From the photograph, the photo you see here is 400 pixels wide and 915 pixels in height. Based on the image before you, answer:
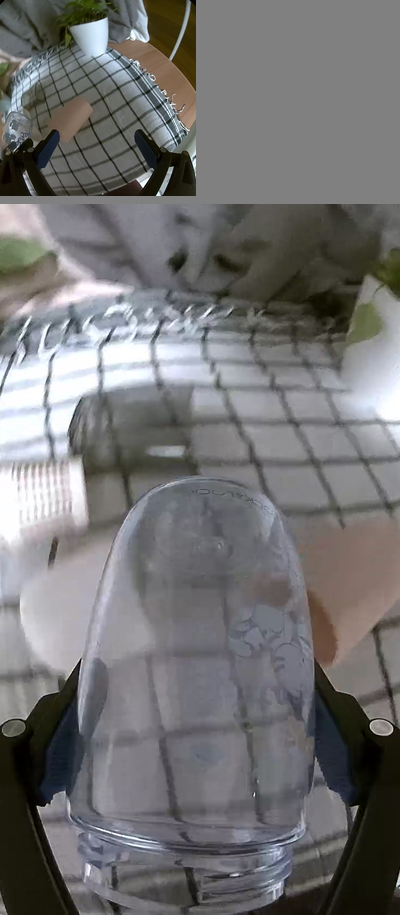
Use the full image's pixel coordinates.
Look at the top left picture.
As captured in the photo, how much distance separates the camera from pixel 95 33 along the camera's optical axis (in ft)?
0.830

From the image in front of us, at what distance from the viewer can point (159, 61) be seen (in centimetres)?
30.9

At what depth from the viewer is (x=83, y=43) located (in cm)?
30.0

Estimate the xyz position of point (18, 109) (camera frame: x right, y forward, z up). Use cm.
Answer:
(-37.7, 31.7, -4.6)

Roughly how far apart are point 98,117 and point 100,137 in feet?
0.187

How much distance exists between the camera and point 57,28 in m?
0.296

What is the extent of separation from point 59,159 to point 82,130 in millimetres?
119

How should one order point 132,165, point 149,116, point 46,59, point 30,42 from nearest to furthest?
point 132,165, point 149,116, point 30,42, point 46,59

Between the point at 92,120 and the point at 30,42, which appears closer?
the point at 92,120

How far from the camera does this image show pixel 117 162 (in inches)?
7.60

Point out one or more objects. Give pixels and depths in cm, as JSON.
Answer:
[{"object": "green plant", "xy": [91, 37], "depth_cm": 26.7}, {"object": "wooden worktop", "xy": [163, 72], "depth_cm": 28.4}, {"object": "white checked cloth", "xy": [110, 96], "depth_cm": 27.1}]

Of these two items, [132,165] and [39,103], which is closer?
[132,165]

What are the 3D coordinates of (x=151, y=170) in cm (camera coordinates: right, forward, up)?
(14.8, 16.2, -19.2)

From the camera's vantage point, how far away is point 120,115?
24.3cm

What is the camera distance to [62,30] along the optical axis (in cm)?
34.2

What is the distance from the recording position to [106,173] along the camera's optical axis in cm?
18.3

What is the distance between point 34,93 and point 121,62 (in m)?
0.374

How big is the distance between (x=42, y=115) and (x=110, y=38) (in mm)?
446
